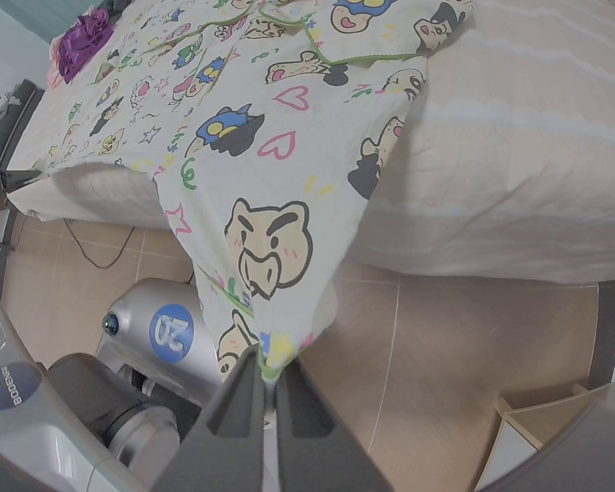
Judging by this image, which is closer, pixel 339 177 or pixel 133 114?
pixel 339 177

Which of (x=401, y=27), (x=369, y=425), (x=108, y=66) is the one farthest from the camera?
(x=369, y=425)

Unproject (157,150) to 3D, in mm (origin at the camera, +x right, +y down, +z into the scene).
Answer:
(-114, -73, 147)

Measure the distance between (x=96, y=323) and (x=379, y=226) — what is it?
1058 mm

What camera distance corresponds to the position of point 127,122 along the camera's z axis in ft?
0.595

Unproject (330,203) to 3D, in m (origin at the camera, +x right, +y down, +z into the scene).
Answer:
(0.009, -0.017, 0.095)

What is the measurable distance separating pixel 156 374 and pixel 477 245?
481 millimetres

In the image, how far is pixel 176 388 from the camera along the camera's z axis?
12.56 inches

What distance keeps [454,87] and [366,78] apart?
6.5 centimetres

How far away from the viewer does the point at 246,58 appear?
14.8 centimetres

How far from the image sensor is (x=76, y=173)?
9.28 inches

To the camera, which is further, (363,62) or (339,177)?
(363,62)

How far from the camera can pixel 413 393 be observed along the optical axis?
47.0 cm

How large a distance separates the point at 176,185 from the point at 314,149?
0.282ft

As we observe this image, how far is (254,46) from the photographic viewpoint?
0.496ft

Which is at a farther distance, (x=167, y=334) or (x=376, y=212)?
(x=167, y=334)

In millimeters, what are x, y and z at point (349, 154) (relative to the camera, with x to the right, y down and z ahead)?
(19, -40, 99)

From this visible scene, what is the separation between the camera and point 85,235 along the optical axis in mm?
792

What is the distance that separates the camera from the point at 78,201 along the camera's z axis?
296mm

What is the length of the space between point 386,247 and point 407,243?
23 millimetres

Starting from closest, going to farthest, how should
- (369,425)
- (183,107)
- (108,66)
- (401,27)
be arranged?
(401,27)
(183,107)
(108,66)
(369,425)

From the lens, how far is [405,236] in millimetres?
200

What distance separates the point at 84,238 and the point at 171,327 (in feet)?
3.121
